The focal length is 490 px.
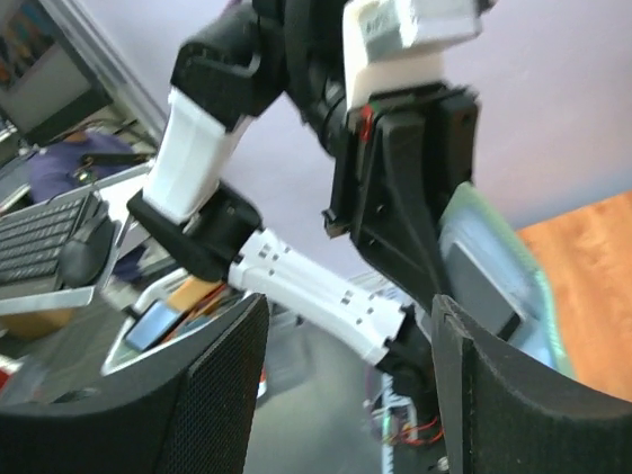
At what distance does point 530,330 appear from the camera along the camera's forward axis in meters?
0.206

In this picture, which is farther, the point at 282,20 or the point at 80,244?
the point at 80,244

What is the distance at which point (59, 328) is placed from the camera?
155.37 inches

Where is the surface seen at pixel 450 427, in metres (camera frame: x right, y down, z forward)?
(0.031, 0.044, 0.108)

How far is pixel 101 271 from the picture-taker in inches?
23.28

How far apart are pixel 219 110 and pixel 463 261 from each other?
0.726 feet

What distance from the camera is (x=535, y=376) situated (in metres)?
0.080

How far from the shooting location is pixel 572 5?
588mm

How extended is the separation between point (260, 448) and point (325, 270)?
0.332m

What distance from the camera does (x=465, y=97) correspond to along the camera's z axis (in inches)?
9.77

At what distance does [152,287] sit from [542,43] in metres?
0.877

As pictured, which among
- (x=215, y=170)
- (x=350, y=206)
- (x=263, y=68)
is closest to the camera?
(x=350, y=206)

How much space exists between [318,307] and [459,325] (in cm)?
42.4

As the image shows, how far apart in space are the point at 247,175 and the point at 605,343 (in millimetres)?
575

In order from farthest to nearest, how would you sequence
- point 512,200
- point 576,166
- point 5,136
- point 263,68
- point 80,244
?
point 5,136 > point 512,200 > point 576,166 > point 80,244 > point 263,68

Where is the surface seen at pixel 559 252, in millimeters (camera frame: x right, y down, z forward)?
(359, 23, 679)

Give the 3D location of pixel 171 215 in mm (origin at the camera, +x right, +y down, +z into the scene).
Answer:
(-140, -21, 497)

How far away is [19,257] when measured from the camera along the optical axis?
28.77 inches

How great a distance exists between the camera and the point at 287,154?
77.6 cm

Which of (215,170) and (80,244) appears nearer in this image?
(215,170)

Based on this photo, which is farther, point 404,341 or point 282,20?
point 404,341

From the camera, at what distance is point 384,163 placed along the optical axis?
248 mm

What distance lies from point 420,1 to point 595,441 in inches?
7.56
